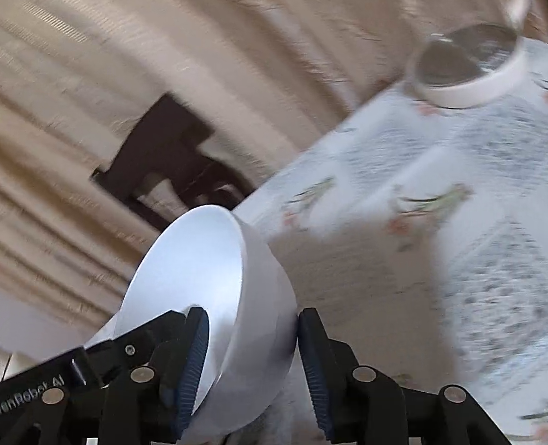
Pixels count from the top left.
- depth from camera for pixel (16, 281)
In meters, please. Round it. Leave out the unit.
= 0.84
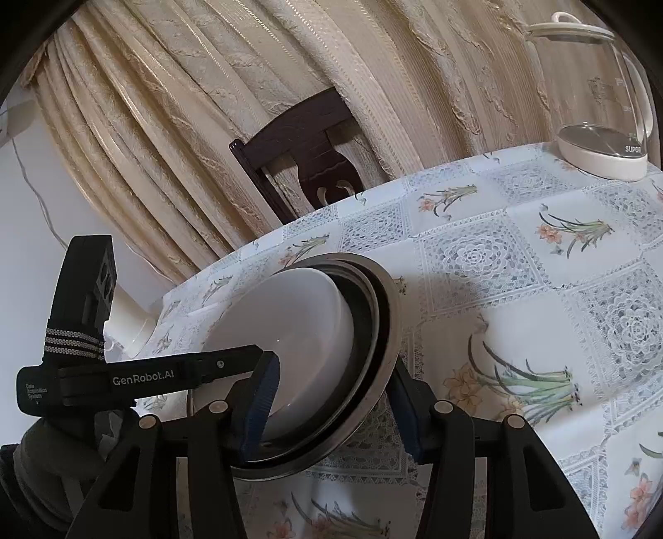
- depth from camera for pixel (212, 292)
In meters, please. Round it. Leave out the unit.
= 0.42
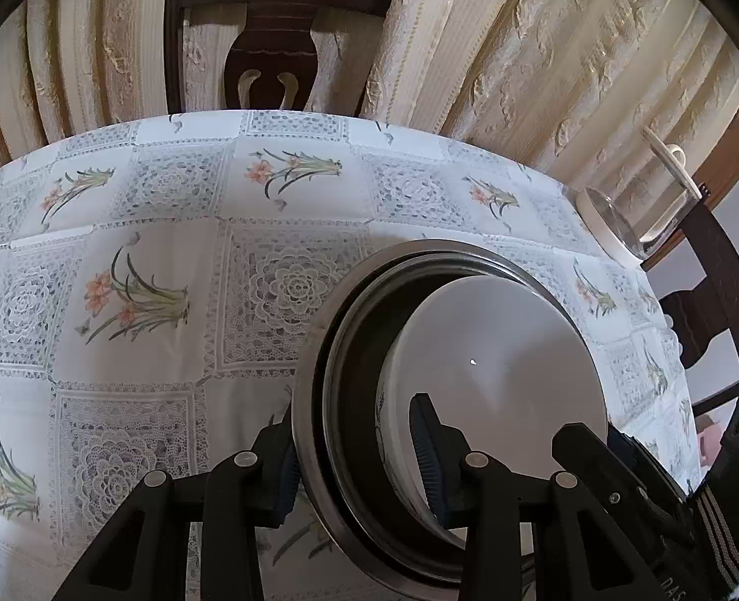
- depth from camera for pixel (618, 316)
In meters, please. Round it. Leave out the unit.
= 0.27
